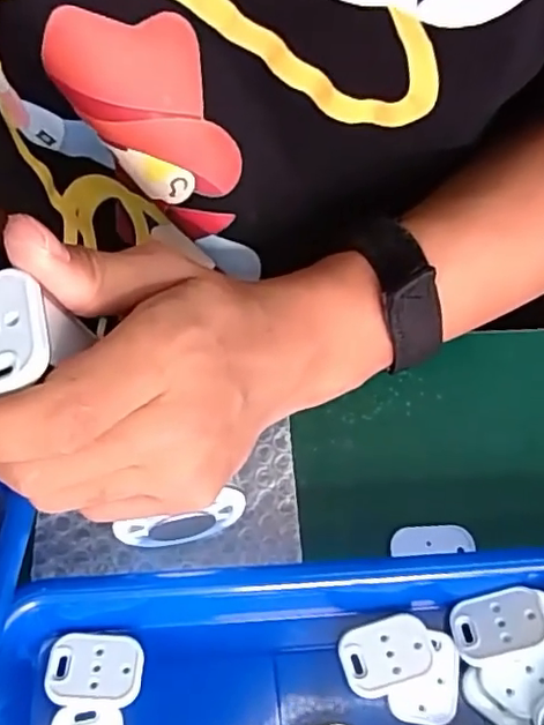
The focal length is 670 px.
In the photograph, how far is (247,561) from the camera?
0.301 m

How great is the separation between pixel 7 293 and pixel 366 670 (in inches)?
8.17

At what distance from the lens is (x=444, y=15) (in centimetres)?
23.3

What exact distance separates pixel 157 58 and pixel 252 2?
1.55 inches

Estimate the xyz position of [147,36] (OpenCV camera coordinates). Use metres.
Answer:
(-0.046, -0.116, 0.256)

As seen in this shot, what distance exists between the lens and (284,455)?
323mm

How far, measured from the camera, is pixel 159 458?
0.693 feet

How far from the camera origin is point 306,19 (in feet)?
0.816

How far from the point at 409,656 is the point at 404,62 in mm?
232

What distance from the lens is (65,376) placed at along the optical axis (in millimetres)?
182

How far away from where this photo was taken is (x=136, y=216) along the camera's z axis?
1.198ft

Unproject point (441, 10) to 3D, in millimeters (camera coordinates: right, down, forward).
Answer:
(54, -110, 231)

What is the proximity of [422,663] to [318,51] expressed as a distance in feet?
0.806

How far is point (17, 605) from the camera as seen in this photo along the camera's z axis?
0.859 ft

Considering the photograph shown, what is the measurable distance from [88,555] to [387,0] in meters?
0.247

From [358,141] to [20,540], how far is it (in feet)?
0.727

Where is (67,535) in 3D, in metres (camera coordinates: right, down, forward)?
(-0.096, 0.081, 0.300)

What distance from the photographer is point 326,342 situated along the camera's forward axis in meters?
0.274
